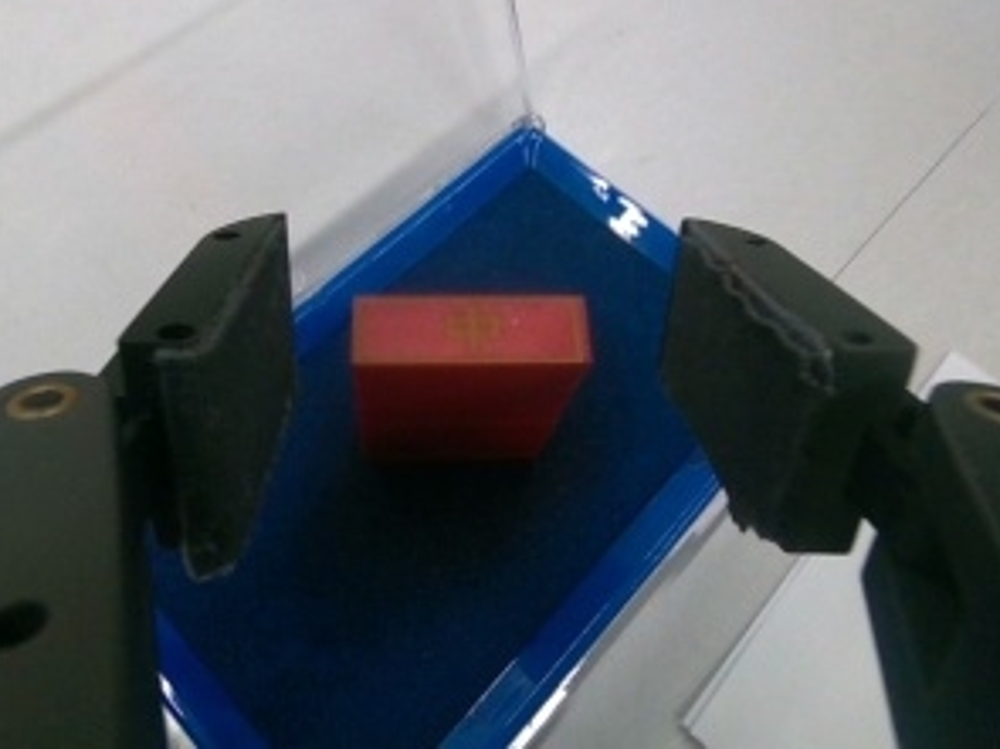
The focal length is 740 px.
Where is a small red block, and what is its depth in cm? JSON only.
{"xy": [472, 374], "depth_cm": 10.0}
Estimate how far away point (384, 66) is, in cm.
19.9
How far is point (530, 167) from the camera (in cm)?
16.6
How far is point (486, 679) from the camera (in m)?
0.119
